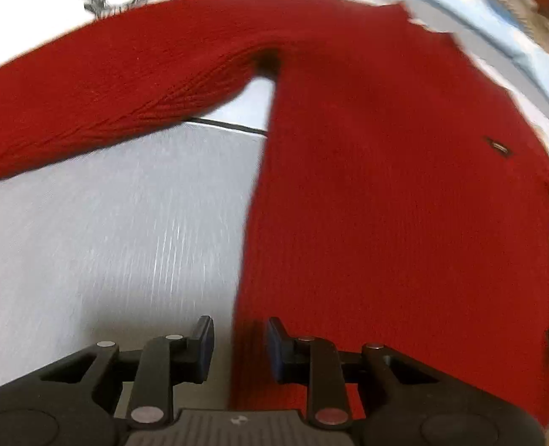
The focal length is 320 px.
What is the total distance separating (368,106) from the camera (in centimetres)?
24.9

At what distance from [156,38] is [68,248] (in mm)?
177

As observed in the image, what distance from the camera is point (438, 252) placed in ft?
0.704

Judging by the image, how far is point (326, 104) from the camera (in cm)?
23.6

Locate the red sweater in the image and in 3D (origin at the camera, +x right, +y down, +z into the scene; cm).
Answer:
[397,202], at (9.3, -1.7, 22.4)

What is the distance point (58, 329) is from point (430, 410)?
19.0 centimetres

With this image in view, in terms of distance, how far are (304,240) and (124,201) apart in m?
0.117

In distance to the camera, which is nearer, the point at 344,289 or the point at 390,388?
the point at 390,388

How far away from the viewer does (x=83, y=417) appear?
4.8 cm

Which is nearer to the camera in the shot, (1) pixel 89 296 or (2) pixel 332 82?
(1) pixel 89 296

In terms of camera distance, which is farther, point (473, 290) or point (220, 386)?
point (473, 290)

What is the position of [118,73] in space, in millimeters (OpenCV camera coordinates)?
(-113, -115, 195)

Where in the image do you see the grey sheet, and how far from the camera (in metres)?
(90, 236), 0.168 metres

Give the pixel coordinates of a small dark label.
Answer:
(499, 148)

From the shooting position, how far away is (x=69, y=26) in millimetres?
200

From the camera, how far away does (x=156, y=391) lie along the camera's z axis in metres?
0.064

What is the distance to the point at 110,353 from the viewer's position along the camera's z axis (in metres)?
0.081

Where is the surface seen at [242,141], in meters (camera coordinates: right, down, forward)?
(-0.022, -0.058, 0.217)

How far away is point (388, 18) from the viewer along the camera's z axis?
1.017ft

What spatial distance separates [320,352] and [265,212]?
12.2cm
